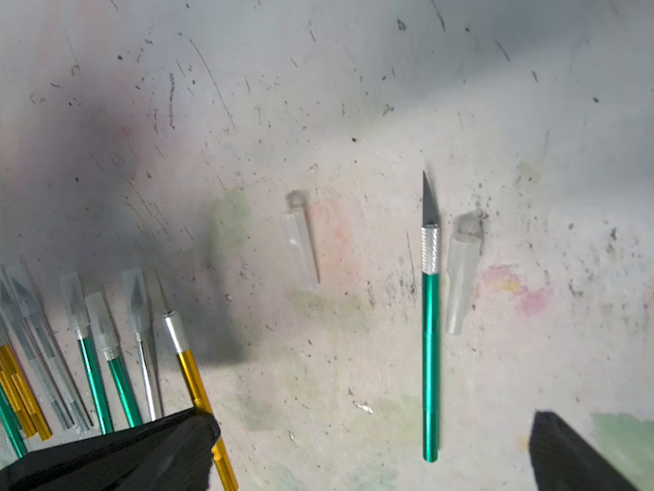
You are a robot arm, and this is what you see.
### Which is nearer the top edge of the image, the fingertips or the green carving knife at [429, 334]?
The green carving knife at [429, 334] is nearer the top of the image than the fingertips.

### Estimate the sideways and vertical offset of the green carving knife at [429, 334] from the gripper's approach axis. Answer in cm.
Move the gripper 3.2 centimeters right and 3.9 centimeters down.

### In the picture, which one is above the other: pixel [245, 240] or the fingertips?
In the picture, pixel [245, 240] is above the fingertips.

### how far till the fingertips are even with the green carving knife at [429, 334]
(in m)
0.075 meters along the approach axis.

